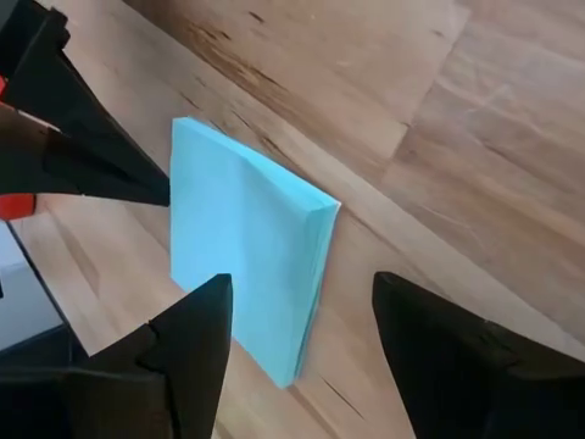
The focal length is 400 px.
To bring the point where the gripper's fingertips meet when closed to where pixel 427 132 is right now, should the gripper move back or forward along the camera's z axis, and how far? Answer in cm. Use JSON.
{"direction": "back", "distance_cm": 1.9}

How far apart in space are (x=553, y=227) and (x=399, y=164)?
1.36 inches

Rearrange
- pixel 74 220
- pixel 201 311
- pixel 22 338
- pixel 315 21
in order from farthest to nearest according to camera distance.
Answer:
pixel 22 338 > pixel 74 220 > pixel 315 21 > pixel 201 311

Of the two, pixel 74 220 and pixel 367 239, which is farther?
pixel 74 220

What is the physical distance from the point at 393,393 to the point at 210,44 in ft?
0.410

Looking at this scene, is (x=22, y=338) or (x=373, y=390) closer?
(x=373, y=390)

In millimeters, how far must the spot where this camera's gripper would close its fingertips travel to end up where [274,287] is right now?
30

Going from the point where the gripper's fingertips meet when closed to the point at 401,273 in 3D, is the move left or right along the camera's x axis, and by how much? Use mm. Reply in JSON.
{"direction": "right", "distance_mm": 23}

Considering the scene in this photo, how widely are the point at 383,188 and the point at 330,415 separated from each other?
8.8 cm

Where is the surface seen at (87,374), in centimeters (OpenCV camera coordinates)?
(-1.8, 1.4, 3.4)

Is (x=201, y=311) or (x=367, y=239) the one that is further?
(x=367, y=239)

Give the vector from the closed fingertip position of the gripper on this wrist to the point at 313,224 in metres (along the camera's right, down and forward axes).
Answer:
(0.001, -0.017, 0.007)

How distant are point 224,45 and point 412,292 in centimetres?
9.4

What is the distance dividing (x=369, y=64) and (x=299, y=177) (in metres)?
0.039

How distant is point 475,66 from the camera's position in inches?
3.17

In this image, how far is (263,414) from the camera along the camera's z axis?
172 mm

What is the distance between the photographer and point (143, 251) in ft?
0.694

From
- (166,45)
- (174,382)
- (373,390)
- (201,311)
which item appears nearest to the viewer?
(174,382)

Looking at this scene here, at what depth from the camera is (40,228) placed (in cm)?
34.7

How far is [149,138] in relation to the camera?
17.4 centimetres

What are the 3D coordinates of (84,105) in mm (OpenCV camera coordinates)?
(-71, -39, 132)

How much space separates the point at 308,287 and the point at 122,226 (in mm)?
140

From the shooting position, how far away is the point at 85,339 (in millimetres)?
343

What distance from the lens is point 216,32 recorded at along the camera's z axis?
12.7cm

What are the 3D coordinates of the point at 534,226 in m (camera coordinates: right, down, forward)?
(0.049, 0.001, 0.082)

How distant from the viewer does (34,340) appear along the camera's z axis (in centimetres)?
189.3

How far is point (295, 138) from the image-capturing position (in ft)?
0.384
